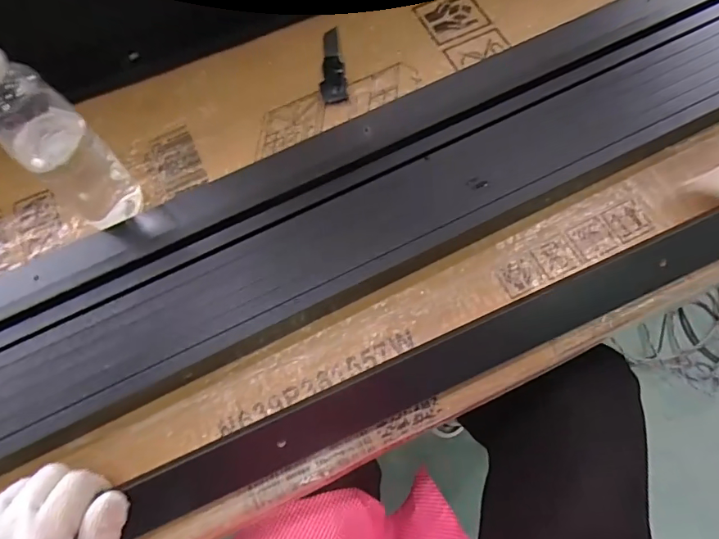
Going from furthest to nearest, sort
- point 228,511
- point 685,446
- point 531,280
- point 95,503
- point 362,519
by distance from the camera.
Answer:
point 685,446
point 362,519
point 531,280
point 228,511
point 95,503

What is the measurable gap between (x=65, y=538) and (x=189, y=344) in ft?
0.458

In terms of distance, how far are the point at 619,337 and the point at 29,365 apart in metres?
1.163

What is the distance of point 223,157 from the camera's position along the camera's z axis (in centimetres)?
45.0

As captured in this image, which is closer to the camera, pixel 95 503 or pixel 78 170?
pixel 95 503

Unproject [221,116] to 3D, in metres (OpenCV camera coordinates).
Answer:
(-0.138, -0.153, 0.468)

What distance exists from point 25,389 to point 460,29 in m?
0.502

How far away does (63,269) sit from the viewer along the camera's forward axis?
400 mm

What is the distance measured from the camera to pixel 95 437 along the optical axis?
359 mm

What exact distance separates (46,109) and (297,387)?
0.883 feet

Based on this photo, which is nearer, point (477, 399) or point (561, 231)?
point (477, 399)

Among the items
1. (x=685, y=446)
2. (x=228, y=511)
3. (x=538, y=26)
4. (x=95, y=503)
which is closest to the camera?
(x=95, y=503)

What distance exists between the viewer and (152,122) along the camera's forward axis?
1.513 feet

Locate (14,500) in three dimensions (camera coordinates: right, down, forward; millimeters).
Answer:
(-224, 150, 303)

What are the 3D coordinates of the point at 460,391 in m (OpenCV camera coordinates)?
(0.078, 0.094, 0.360)

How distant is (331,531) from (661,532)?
38.42 inches

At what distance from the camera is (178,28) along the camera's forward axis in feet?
1.641

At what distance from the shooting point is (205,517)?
0.340 metres

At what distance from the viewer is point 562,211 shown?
40.5cm

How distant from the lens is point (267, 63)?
19.06 inches

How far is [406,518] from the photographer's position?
1.617ft

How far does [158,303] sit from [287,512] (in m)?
0.210

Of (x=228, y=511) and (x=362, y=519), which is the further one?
(x=362, y=519)
